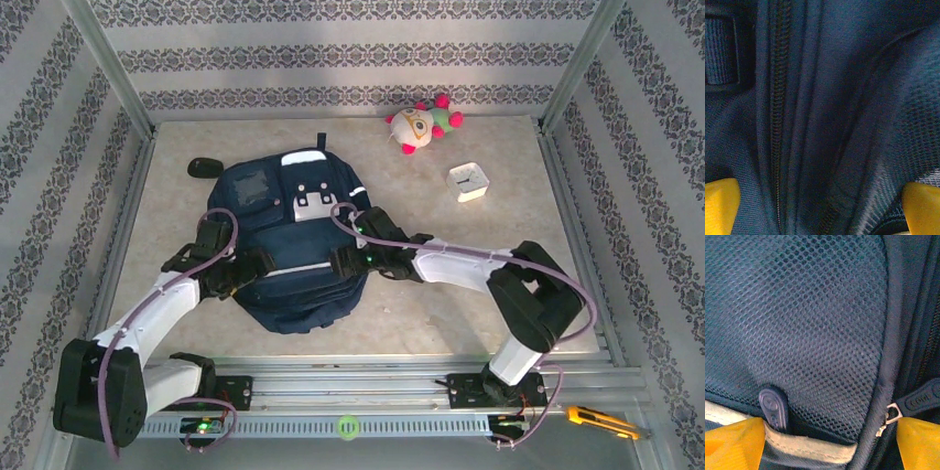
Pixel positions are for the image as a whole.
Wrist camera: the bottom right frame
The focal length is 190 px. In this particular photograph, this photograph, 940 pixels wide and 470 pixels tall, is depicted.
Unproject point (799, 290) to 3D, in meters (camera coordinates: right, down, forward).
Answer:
(-0.009, -0.023, 0.073)

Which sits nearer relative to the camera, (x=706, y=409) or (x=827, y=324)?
(x=827, y=324)

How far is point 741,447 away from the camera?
72mm

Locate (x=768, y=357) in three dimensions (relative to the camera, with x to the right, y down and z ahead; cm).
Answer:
(-2.2, 0.2, 8.1)

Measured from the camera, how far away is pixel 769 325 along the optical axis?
0.254ft

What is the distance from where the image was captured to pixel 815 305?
0.072m

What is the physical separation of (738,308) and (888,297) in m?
0.058

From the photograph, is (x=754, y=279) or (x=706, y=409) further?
(x=706, y=409)

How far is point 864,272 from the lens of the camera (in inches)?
2.65

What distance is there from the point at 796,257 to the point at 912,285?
46 millimetres

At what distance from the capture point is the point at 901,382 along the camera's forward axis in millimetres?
89

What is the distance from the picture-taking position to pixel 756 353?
3.22 inches

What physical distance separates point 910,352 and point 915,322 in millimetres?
13

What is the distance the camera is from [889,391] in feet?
0.249

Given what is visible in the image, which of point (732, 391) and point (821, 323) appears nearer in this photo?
point (821, 323)

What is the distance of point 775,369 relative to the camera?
0.268 feet

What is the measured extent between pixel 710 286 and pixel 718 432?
2.30 inches

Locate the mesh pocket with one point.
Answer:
(797,318)
